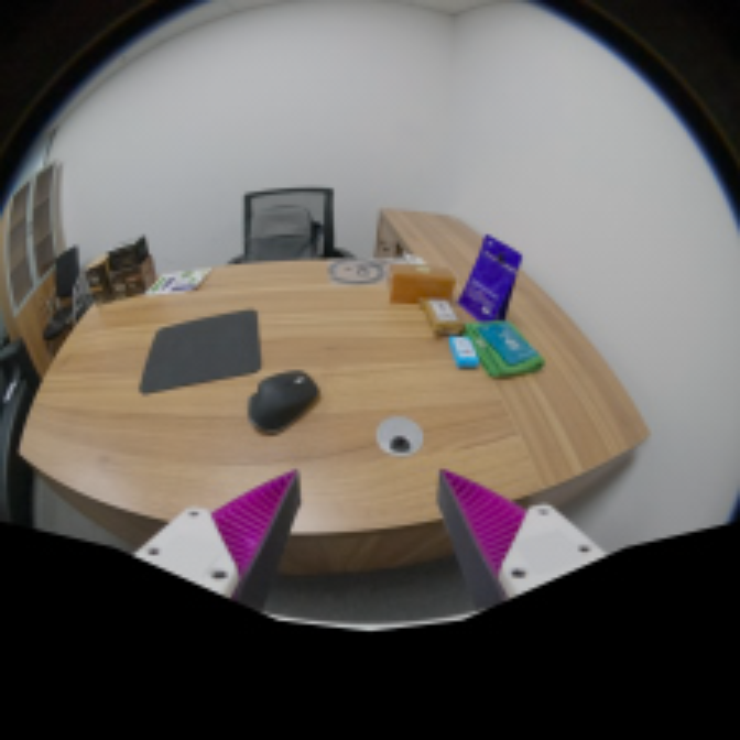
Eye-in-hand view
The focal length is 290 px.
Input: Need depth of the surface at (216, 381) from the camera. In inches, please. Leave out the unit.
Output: 17.8
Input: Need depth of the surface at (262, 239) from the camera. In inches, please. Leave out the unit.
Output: 42.2
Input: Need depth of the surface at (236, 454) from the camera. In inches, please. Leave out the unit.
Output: 14.3
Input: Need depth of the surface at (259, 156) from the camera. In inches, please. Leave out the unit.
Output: 52.6
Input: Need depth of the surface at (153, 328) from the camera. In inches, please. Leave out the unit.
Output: 21.3
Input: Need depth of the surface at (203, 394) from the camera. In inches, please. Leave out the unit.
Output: 16.9
